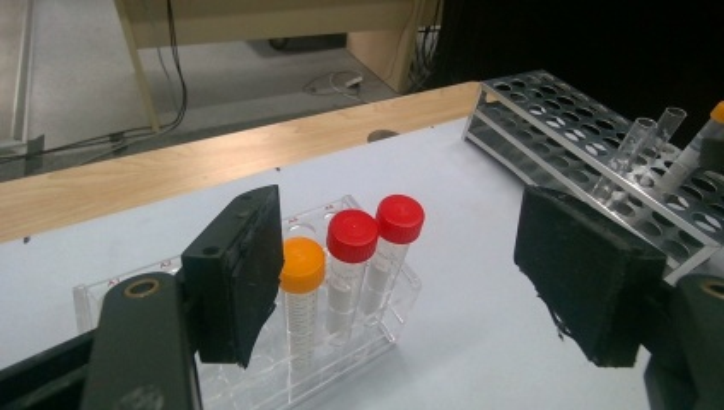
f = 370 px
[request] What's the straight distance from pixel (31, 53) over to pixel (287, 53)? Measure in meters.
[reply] 1.24 meters
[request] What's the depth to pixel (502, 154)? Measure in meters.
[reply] 0.40 meters
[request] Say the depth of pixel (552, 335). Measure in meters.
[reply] 0.27 meters
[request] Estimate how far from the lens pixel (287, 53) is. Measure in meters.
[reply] 2.14 meters
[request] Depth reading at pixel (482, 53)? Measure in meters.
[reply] 1.33 meters
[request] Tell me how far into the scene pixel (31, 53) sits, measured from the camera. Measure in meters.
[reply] 1.80 meters
